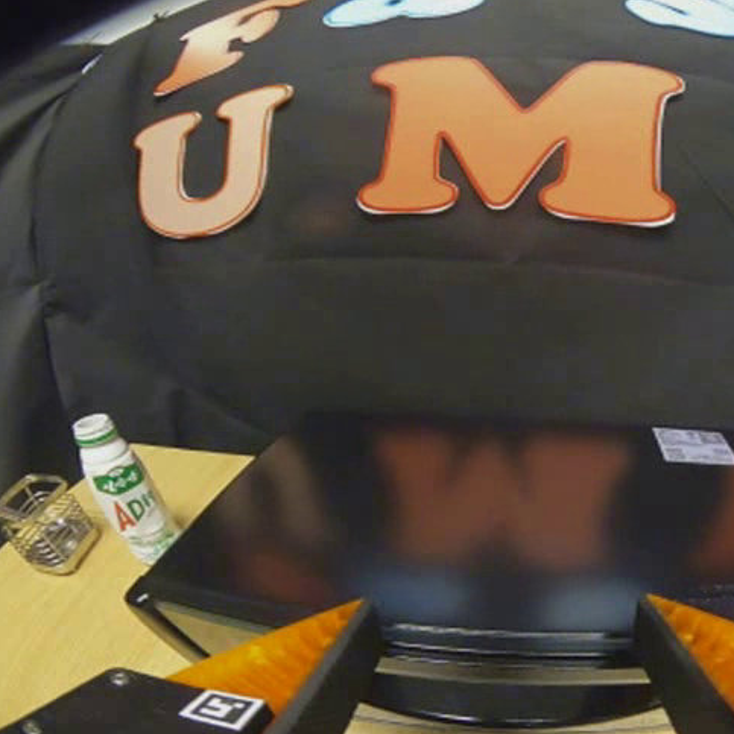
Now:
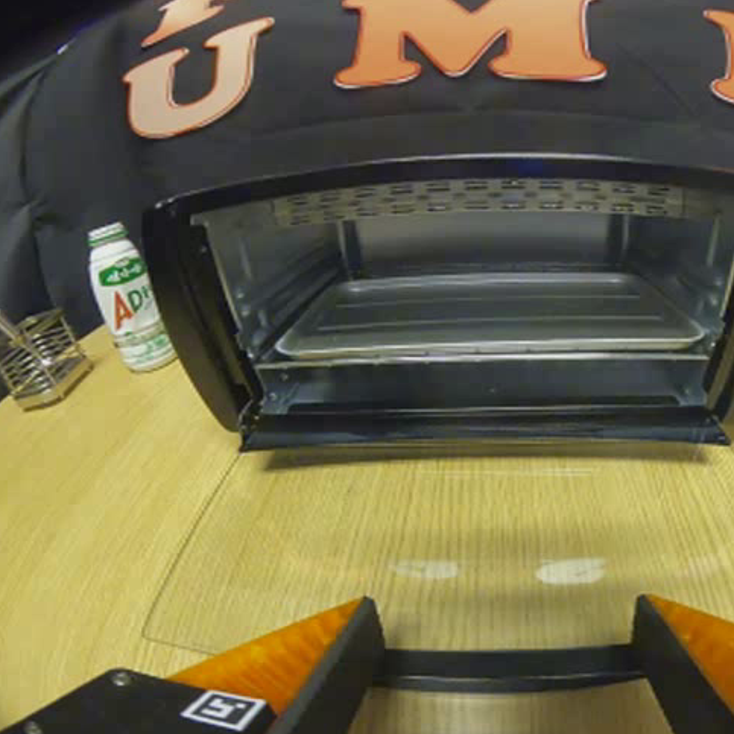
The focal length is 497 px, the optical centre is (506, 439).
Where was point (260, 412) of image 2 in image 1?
hidden
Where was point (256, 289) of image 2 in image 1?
hidden
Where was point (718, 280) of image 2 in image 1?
hidden
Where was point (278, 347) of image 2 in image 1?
hidden
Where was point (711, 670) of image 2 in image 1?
on the gripper
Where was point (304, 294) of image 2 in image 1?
hidden
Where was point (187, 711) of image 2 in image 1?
on the gripper
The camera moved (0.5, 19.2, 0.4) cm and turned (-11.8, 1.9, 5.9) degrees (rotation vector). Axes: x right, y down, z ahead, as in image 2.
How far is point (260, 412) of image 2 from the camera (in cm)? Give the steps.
Match in image 1: hidden, so can't triangulate
Estimated depth ≈ 27.0 cm
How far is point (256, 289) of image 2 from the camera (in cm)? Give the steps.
Match in image 1: hidden, so can't triangulate
Estimated depth ≈ 24.9 cm
